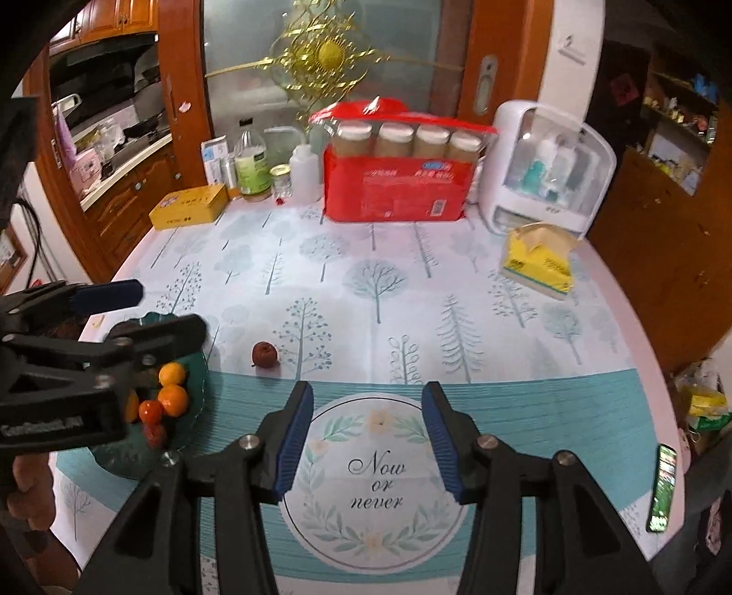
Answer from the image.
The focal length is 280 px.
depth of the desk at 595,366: 33.2cm
